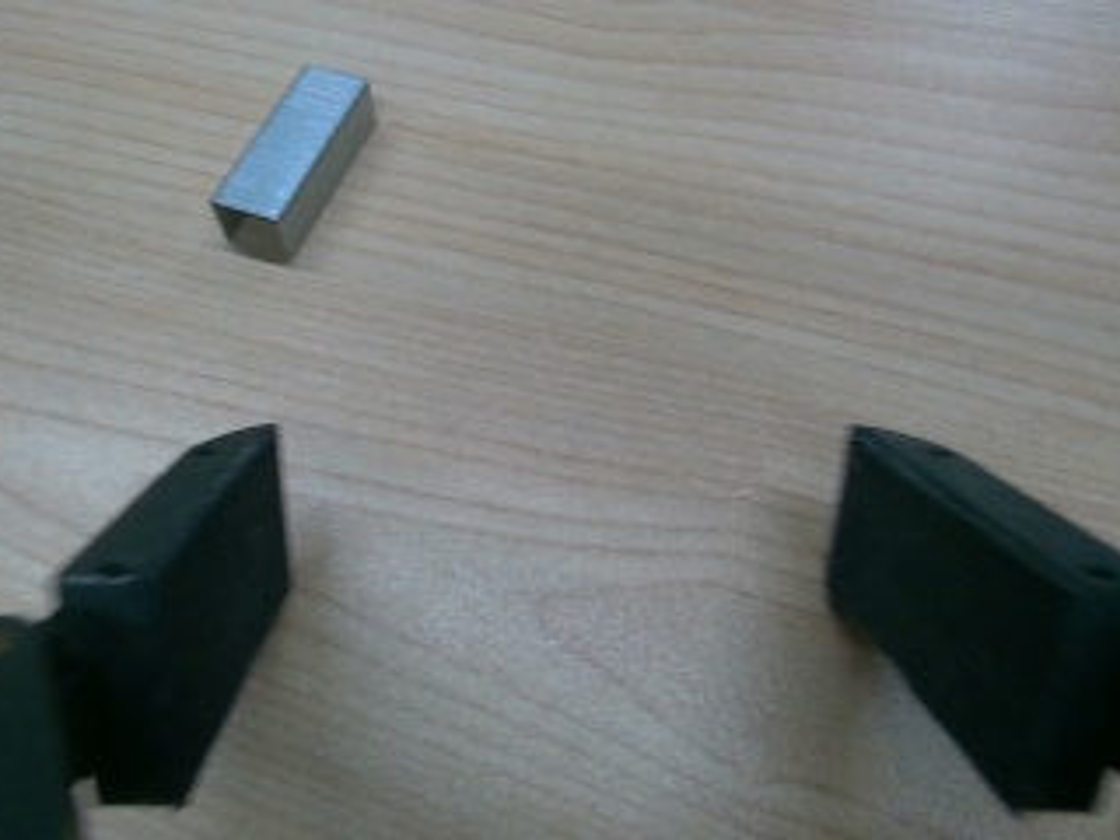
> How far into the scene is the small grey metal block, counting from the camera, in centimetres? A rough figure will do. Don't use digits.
twelve centimetres
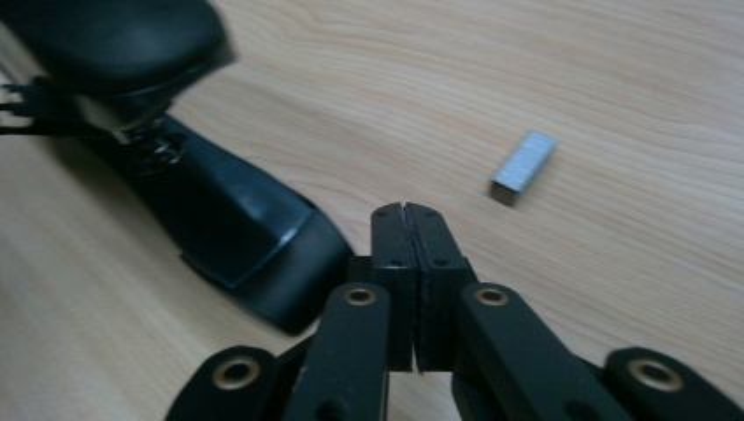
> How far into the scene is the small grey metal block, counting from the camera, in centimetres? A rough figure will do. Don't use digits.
sixteen centimetres
